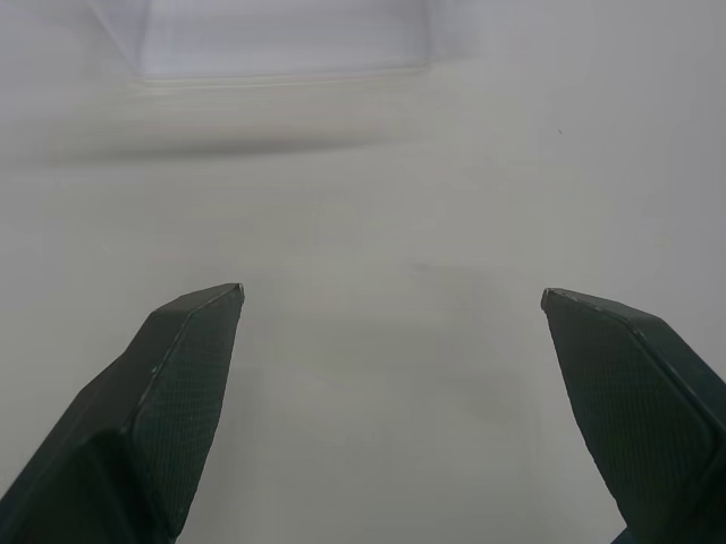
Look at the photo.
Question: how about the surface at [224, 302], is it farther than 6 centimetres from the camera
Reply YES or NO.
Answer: YES

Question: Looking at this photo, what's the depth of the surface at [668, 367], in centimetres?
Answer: 6.3 centimetres

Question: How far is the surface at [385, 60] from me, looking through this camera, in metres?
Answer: 0.168 metres

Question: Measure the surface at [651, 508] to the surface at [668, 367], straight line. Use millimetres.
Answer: 21 millimetres

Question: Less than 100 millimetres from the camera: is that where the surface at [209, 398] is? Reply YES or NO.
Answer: YES

